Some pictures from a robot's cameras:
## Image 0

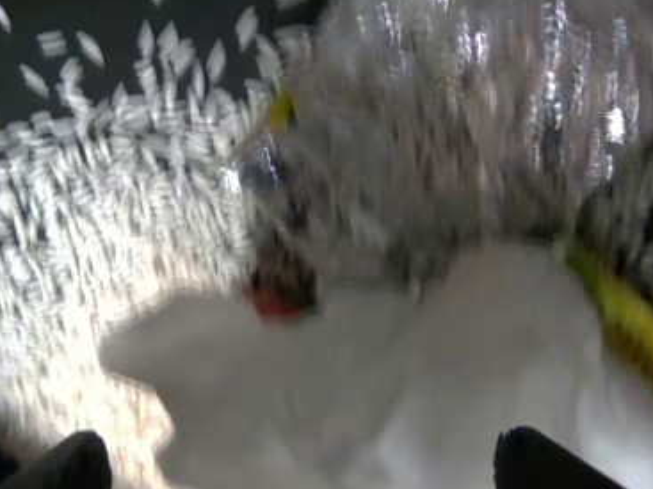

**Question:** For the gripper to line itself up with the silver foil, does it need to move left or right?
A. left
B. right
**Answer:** B. right

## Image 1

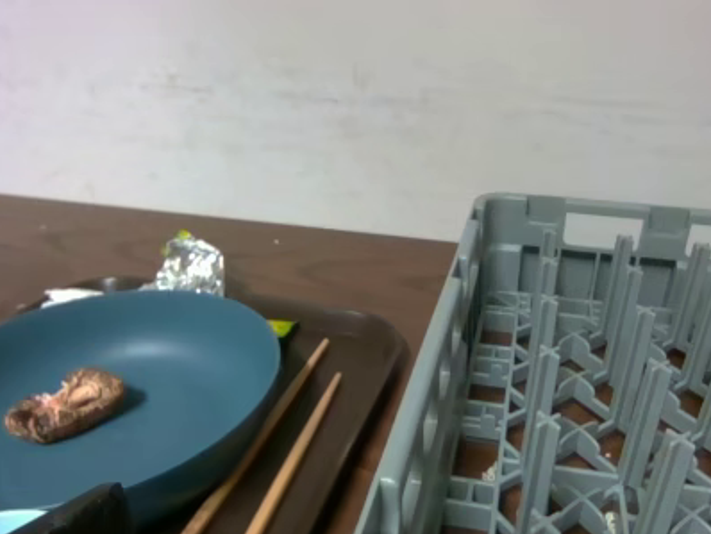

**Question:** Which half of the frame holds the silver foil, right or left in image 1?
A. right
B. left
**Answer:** B. left

